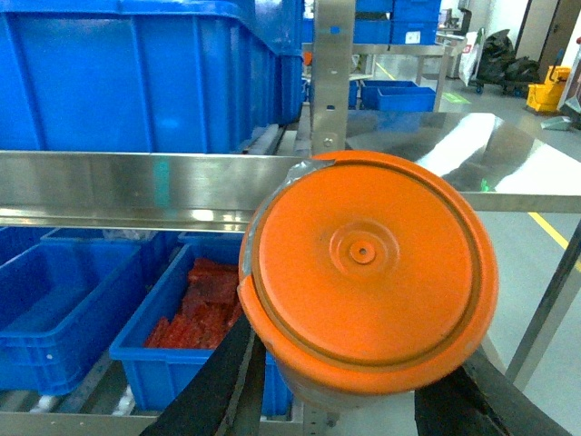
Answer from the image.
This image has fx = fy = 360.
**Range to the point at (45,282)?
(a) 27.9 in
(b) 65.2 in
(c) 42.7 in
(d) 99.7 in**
c

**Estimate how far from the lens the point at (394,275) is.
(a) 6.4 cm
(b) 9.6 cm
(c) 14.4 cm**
a

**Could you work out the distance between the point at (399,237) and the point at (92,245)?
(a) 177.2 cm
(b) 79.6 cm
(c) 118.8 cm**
c

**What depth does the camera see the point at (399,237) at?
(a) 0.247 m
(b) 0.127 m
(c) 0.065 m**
c

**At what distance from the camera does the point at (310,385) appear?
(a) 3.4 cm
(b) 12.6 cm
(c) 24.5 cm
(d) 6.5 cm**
d

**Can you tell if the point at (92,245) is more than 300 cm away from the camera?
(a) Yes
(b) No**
b

